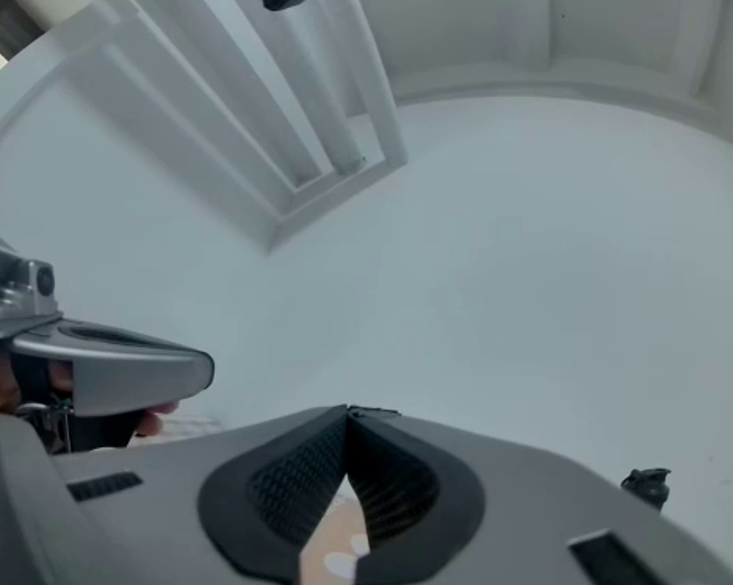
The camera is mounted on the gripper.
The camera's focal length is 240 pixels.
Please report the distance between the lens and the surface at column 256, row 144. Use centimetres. 80.1 centimetres.
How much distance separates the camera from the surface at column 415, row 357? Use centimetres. 58.6 centimetres.
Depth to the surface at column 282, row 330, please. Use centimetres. 74.5 centimetres.
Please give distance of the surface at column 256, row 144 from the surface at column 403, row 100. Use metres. 0.779 metres.
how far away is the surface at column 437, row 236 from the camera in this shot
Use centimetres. 68.3 centimetres.
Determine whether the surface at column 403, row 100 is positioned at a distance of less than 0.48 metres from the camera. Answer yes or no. No.
